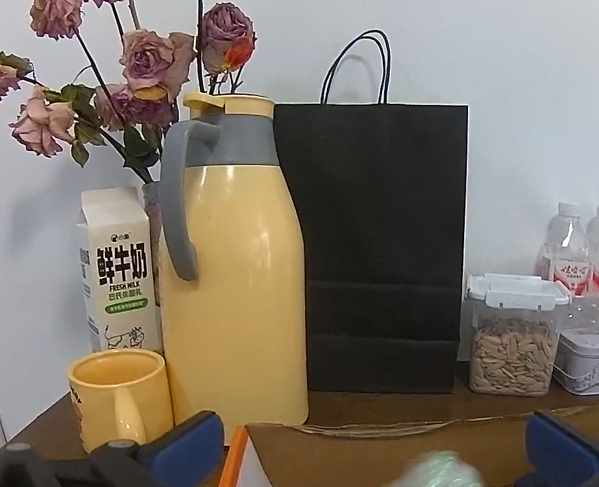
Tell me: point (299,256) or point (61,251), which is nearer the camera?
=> Point (299,256).
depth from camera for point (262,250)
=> Roughly 15.8in.
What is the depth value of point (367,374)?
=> Roughly 20.5in.
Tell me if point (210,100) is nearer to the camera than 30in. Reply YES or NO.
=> YES.
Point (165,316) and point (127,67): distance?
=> Roughly 9.5in.
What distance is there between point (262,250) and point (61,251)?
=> Roughly 18.1in.
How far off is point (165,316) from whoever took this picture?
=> Roughly 16.4in.
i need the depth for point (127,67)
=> Roughly 16.7in.
